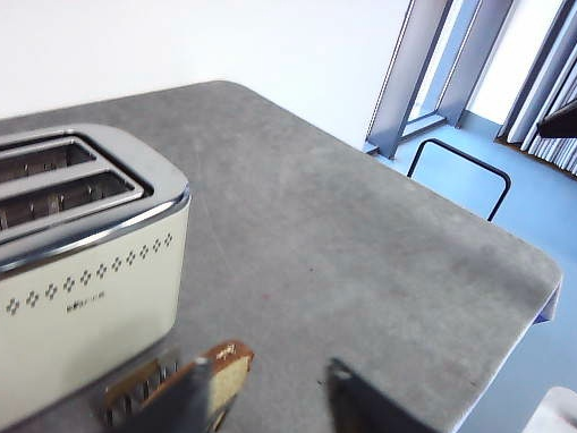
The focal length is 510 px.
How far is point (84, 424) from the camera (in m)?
0.450
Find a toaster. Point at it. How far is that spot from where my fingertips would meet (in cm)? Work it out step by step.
Where the fingertips would meet: pixel (270, 376), depth ≈ 13.3 cm
Toaster: pixel (43, 237), depth ≈ 34.8 cm
Ahead = object depth − fingertip depth = 34.8 − 13.3 = 21.5 cm
Right of the fingertips ≈ -15.3 cm
Down from the fingertips ≈ -5.1 cm
Distance = √(ahead² + right² + down²) = √(21.5² + (-15.3)² + (-5.1)²) = 26.9 cm
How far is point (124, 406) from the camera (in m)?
0.468
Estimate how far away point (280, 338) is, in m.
0.573
